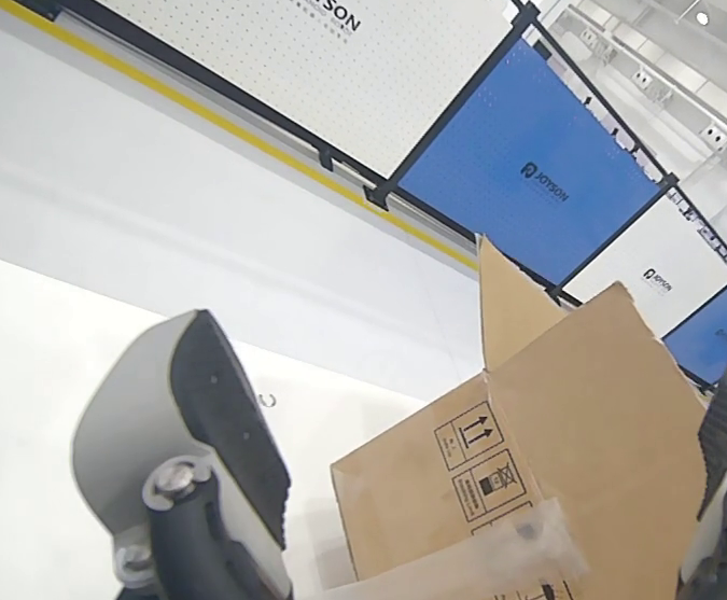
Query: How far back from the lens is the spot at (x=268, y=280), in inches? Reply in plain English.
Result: Seen from the camera, the spot at (x=268, y=280) lies at a depth of 69.6 inches.
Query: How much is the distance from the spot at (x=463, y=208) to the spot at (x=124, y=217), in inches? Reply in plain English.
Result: The spot at (x=463, y=208) and the spot at (x=124, y=217) are 70.7 inches apart.
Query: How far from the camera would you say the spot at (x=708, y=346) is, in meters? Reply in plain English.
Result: Relative to the camera, the spot at (x=708, y=346) sits at a depth of 4.187 meters.
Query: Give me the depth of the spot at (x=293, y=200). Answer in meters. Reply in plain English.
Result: The spot at (x=293, y=200) is at a depth of 2.202 meters.
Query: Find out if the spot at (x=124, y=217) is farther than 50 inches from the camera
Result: yes
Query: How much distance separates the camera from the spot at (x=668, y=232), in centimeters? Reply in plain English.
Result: The depth of the spot at (x=668, y=232) is 316.6 centimeters.
